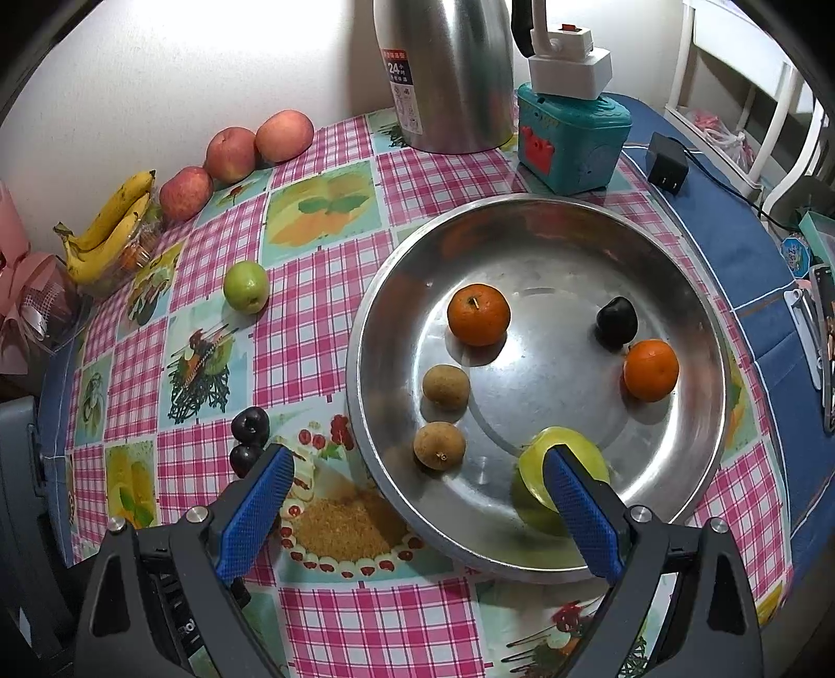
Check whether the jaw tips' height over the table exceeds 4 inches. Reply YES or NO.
NO
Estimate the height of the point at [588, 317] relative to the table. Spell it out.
zero inches
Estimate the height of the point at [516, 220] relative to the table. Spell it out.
one inch
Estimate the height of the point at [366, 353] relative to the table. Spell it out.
one inch
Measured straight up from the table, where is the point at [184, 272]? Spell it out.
zero inches
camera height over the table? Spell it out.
seven inches
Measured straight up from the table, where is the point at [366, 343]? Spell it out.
one inch
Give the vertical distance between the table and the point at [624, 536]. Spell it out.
four inches
